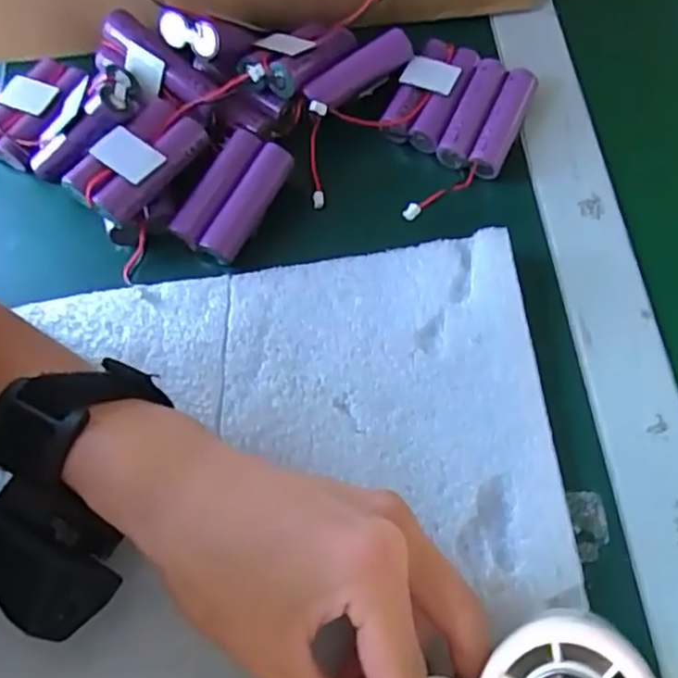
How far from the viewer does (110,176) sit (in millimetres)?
344

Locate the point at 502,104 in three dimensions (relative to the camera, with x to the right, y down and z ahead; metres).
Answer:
(0.092, -0.128, 0.348)

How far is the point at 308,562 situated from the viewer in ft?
0.66

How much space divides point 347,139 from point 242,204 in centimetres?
7.4

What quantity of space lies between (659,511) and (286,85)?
28.3cm

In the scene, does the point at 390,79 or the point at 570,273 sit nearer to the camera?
the point at 570,273

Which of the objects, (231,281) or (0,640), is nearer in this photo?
(0,640)

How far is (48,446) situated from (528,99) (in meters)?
0.29

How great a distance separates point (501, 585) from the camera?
24.9cm

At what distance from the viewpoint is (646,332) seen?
297 mm

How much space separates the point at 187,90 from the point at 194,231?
0.08 meters

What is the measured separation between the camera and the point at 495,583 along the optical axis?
0.25 m

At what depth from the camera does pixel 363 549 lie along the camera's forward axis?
203 mm

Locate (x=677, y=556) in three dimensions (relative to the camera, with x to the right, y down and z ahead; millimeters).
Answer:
(145, 92, 252)

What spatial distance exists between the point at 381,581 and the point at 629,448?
0.14 meters

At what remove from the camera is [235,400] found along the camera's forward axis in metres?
0.31

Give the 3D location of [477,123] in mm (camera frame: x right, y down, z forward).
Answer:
(78, -116, 349)

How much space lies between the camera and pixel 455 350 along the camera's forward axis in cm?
29.7

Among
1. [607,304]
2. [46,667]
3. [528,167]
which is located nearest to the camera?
[46,667]

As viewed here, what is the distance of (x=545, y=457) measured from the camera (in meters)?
0.27

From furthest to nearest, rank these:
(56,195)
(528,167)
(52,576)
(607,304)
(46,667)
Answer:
(56,195), (528,167), (607,304), (46,667), (52,576)

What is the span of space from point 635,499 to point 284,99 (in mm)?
274

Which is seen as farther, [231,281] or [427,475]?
[231,281]
